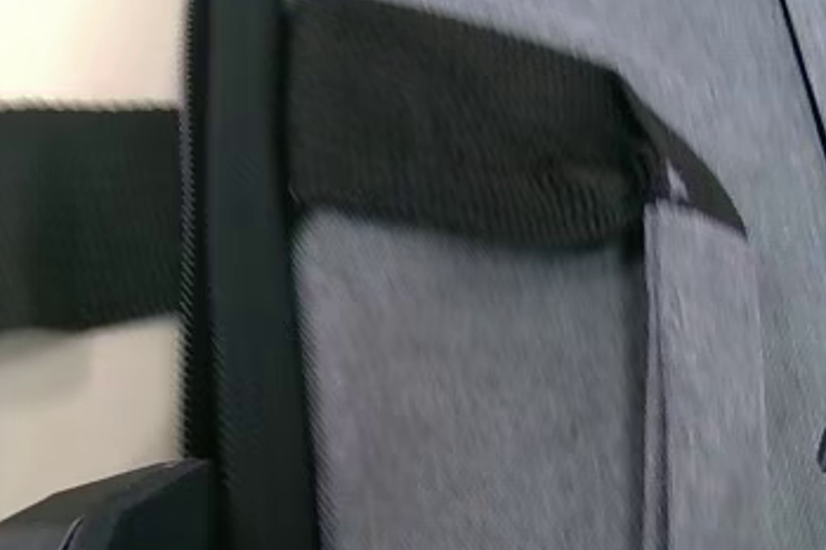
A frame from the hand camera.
Question: how long is the thing, the black handle strap at (463, 133)
Report lengths in mm.
Answer: A ruler laid along the black handle strap at (463, 133) would read about 63mm.

Question: Let me know the depth of the black handle strap at (463, 133). Report lengths in mm.
Answer: In this image, the depth of the black handle strap at (463, 133) is roughly 126mm.

